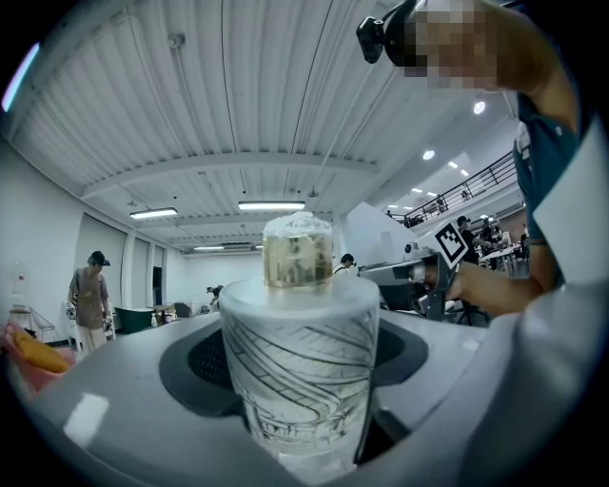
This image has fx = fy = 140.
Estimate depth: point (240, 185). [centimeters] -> 232 centimeters
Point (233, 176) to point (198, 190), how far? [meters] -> 0.83 meters
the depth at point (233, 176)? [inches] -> 82 inches
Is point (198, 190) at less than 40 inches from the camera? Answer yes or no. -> no
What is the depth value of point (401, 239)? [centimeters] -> 487 centimeters
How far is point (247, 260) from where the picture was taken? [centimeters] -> 554 centimeters
